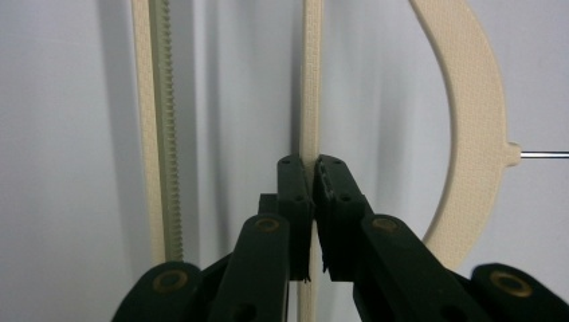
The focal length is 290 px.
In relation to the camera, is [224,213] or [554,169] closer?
[224,213]

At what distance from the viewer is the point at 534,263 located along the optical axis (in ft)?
0.751

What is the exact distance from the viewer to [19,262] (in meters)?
0.114

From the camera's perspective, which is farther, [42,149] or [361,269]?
[42,149]

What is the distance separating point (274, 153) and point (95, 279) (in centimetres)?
9.6

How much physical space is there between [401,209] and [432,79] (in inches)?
3.28

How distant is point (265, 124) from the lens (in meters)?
0.145

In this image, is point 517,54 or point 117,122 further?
point 517,54

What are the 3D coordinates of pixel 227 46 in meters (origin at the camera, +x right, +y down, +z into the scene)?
(-0.026, -0.054, 0.136)

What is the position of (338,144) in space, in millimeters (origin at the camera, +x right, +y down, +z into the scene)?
(30, -9, 160)

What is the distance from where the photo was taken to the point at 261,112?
0.144 meters

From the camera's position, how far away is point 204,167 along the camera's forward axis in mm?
136

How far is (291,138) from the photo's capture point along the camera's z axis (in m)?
0.151

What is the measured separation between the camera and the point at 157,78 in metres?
0.089

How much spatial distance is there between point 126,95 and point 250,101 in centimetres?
5.4

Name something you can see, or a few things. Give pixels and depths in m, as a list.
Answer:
- thin inner bar [309, 101]: 0.091 m

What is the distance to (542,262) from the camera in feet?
0.763

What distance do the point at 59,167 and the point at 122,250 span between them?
0.140 feet
